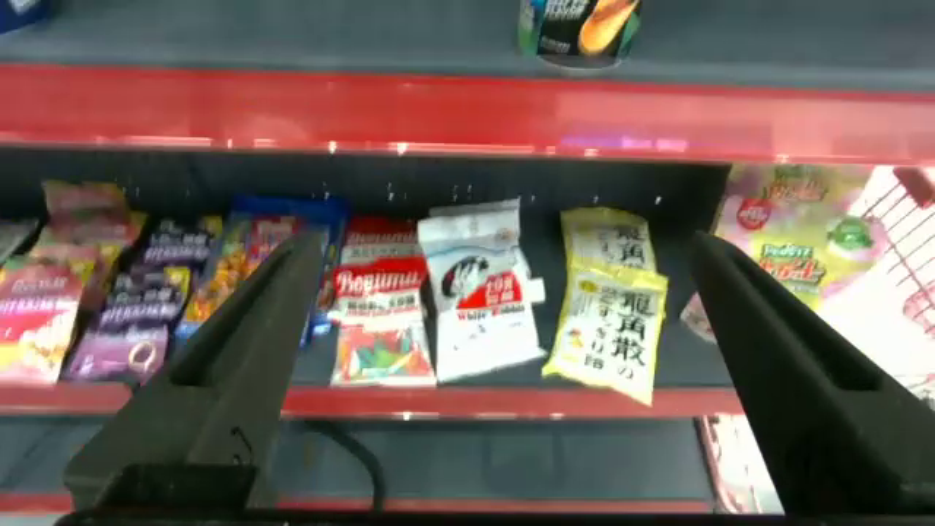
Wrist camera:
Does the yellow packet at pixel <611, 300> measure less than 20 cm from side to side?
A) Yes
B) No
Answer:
A) Yes
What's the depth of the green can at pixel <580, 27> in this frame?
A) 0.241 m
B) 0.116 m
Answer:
A) 0.241 m
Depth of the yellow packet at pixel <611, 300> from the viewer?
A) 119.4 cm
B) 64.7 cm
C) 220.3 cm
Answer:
B) 64.7 cm
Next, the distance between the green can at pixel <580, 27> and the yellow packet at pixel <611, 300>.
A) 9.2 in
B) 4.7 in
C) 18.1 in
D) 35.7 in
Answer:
C) 18.1 in
